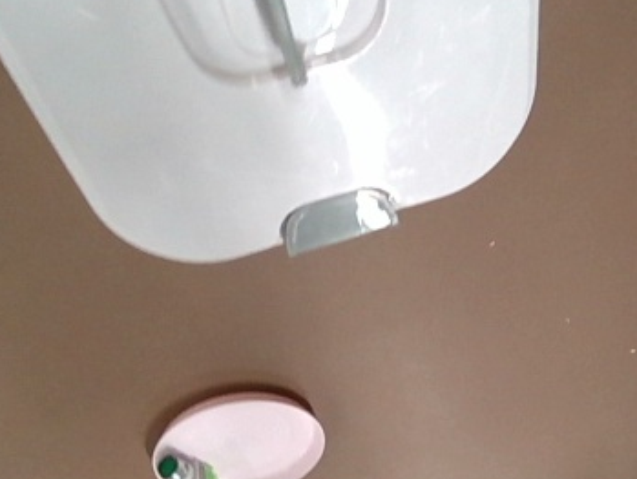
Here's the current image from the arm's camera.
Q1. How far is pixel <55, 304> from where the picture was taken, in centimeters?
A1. 59.2 centimeters

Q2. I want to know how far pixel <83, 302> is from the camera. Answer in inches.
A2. 23.5 inches

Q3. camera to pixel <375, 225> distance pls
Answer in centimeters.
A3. 39.5 centimeters

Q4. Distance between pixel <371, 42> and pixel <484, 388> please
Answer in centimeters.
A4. 55.4 centimeters

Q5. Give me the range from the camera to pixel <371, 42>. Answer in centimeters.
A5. 33.5 centimeters

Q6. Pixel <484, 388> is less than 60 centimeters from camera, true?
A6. no

